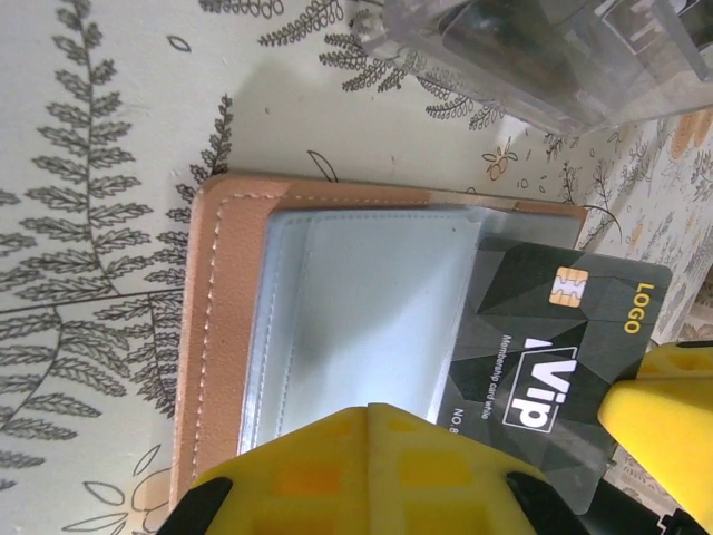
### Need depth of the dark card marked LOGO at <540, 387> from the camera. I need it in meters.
It's roughly 0.13 meters from the lens.

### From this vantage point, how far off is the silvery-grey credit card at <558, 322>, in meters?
Around 0.13 meters.

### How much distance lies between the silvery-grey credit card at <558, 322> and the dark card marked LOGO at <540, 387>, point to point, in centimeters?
They're about 2 centimeters apart.

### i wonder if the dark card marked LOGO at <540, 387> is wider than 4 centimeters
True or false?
false

